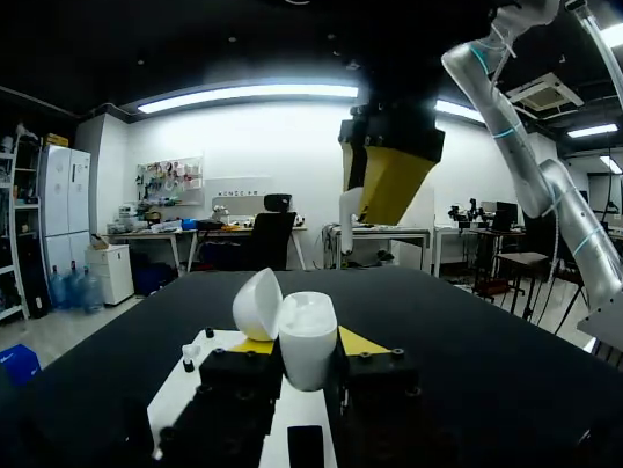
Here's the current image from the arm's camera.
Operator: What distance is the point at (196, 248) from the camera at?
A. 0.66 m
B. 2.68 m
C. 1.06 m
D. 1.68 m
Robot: B.
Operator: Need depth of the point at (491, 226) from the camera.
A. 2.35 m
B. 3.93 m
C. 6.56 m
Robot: A.
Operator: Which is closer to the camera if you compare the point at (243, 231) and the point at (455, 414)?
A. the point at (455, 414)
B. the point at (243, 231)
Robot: A.
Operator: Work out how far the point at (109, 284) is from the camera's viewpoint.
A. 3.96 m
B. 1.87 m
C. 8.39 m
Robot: B.
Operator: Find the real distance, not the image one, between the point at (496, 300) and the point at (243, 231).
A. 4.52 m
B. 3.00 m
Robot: B.
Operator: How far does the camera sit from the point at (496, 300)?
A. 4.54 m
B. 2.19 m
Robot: B.
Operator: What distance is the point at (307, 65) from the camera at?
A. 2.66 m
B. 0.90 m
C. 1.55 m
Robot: A.
